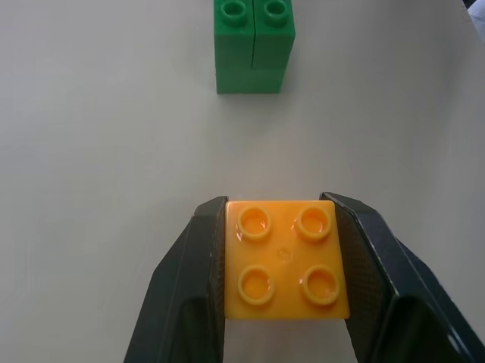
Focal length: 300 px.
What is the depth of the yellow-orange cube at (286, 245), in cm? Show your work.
Actual span ≈ 3.1 cm
Endpoints: (286, 200), (286, 318)
Span in the image = 318 - 200 = 118 px
Depth = focal length × actual span / span in the image = 300 × 3.1 / 118 = 7.9 cm
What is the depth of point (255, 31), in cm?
11.2
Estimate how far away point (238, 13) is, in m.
0.114
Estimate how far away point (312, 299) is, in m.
0.073
